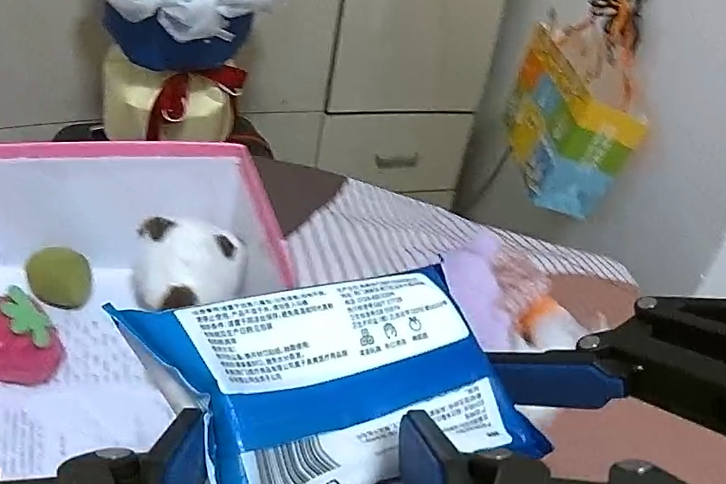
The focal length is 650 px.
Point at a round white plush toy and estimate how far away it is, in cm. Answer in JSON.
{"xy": [190, 261], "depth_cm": 40.8}
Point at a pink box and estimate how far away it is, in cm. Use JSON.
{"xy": [7, 202], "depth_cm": 42.9}
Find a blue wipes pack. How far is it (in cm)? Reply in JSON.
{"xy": [301, 382], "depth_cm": 16.3}
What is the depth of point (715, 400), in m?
0.155
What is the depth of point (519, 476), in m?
0.094
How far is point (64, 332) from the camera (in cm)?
42.6
